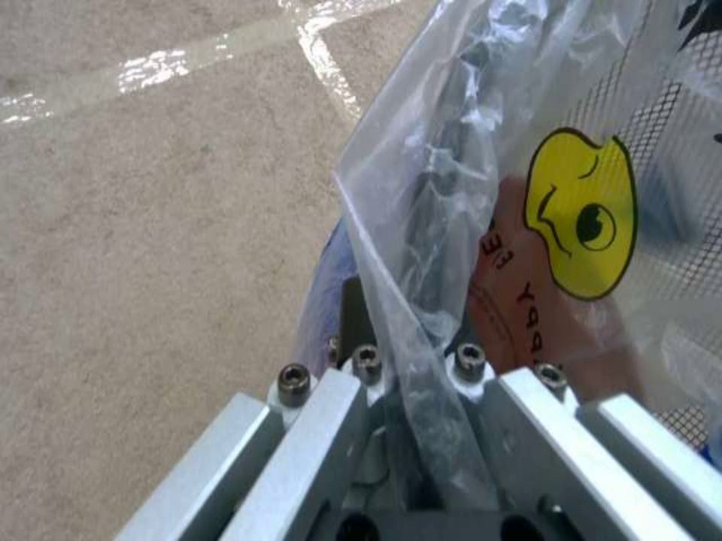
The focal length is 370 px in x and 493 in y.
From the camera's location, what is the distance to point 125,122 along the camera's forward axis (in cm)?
48.4

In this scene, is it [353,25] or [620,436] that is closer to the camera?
[620,436]

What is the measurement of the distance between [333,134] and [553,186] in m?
0.439

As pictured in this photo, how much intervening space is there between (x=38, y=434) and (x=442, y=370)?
0.432m

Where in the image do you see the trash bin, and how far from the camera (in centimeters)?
(541, 249), 18.9 centimeters

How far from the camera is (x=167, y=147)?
488mm

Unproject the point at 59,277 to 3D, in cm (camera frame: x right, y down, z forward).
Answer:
(-33.2, 0.5, 40.1)

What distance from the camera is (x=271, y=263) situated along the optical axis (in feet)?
1.561

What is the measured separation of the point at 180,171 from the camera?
48.2cm

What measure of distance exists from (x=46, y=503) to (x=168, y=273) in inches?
7.76

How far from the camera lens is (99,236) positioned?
42.7 cm

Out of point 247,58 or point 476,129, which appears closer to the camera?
point 476,129

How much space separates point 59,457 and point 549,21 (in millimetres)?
468

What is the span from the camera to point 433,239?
11.0 cm

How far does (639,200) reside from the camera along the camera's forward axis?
0.551ft

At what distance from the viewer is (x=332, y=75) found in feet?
2.016

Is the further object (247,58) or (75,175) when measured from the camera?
(247,58)

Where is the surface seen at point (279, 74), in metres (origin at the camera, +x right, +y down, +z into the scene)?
(-0.131, -0.236, 0.585)
